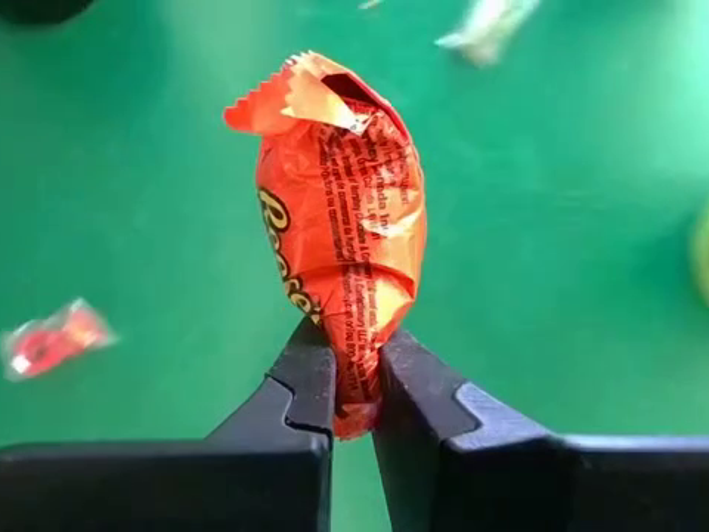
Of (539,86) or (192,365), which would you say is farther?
(539,86)

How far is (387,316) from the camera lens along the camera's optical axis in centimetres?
8.9

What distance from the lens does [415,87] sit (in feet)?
1.08

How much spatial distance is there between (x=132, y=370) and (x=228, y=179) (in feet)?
0.45

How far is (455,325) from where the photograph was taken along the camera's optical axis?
1.012 feet

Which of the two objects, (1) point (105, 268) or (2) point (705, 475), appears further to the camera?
(1) point (105, 268)

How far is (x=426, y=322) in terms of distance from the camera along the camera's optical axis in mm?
308

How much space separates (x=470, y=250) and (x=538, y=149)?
0.08m

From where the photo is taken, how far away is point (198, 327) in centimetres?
29.9

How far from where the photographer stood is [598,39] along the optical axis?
34.3 centimetres

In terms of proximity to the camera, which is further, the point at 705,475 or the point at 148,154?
the point at 148,154

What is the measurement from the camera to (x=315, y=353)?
0.275 ft

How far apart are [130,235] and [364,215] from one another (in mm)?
264

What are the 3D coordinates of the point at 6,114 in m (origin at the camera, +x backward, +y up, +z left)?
(-0.313, 0.105, 0.242)

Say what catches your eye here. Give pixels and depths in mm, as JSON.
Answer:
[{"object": "orange-wrapped candy", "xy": [343, 228], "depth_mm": 87}]

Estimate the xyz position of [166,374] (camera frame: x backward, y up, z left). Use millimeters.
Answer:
(-294, -69, 119)

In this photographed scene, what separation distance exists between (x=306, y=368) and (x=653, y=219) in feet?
1.06

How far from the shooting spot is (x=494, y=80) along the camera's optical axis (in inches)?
13.17
